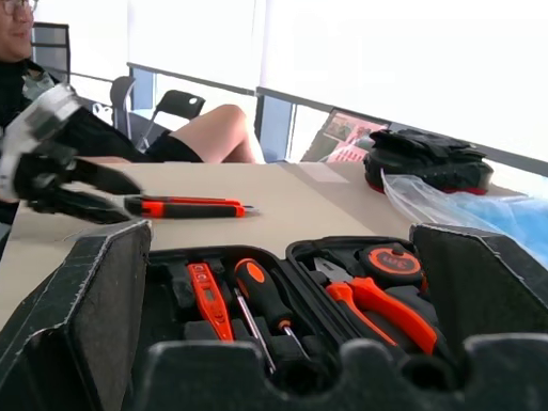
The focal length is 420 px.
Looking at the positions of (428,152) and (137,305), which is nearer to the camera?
(137,305)

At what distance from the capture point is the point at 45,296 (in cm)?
6.0

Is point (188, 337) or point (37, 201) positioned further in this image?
point (37, 201)

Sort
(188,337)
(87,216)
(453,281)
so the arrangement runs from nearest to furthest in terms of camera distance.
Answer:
(453,281) < (188,337) < (87,216)

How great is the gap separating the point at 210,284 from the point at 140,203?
0.190m

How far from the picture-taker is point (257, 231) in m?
0.465

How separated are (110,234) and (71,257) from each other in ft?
0.037

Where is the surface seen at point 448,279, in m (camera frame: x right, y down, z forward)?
(0.036, 0.015, 0.087)

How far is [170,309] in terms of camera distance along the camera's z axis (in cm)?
29.5

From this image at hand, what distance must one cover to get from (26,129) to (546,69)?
0.921m

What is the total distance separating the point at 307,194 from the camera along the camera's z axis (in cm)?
60.6

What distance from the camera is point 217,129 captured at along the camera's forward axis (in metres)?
1.231

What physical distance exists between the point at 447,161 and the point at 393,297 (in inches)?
15.78

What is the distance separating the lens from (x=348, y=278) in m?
0.338

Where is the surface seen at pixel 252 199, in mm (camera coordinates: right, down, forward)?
(-27, -9, 567)

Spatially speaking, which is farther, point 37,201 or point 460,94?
point 460,94

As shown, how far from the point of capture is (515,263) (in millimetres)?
69

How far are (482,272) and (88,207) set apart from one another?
0.374m

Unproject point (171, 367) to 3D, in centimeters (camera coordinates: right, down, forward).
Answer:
(-1.1, 1.8, 4.6)

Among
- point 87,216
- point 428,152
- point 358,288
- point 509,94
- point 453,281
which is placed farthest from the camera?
point 509,94

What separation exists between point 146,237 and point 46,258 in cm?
30.2

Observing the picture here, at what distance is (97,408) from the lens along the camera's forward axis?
0.063m

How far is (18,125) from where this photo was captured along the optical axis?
353 mm
